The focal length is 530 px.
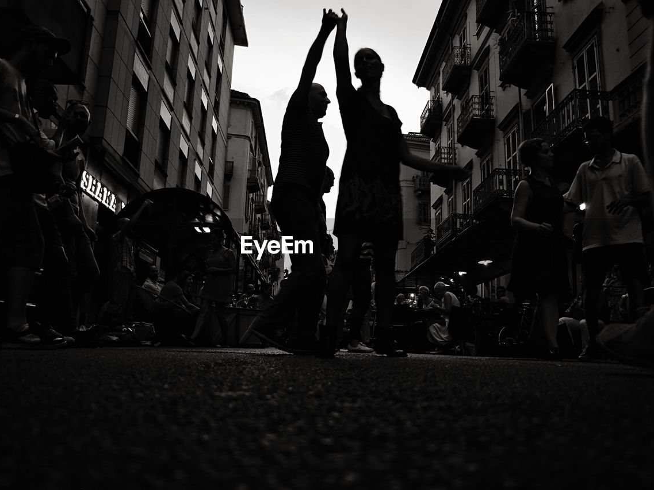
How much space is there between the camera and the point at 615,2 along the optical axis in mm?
11338

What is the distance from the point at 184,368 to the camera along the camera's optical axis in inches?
64.4

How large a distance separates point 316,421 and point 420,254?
95.5 ft

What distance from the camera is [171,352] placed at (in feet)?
9.97

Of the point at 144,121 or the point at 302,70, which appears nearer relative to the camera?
the point at 302,70

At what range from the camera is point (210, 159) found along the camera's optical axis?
2457cm

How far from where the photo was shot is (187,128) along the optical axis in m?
20.0

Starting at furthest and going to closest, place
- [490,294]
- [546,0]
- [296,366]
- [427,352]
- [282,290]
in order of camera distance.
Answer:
[490,294]
[546,0]
[427,352]
[282,290]
[296,366]

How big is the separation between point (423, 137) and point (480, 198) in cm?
2470

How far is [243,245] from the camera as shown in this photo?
2018 centimetres

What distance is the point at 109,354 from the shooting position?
262cm

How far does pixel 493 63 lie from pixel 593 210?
53.6ft

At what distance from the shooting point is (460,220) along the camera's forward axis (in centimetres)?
2175

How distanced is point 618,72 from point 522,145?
845cm

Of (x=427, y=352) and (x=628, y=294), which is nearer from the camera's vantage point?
(x=628, y=294)

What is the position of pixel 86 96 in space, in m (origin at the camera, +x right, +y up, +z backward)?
(-5.17, 3.20, -11.54)

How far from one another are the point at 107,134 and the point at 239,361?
37.7 feet

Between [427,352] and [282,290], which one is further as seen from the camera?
[427,352]

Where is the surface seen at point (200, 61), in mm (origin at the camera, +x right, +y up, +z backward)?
(-5021, 7283, -21252)

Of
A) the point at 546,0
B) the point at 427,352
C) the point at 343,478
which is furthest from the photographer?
the point at 546,0

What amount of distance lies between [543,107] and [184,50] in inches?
478

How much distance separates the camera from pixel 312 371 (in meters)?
1.68

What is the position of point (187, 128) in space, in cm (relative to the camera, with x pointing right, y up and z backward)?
(-519, 434, -1989)
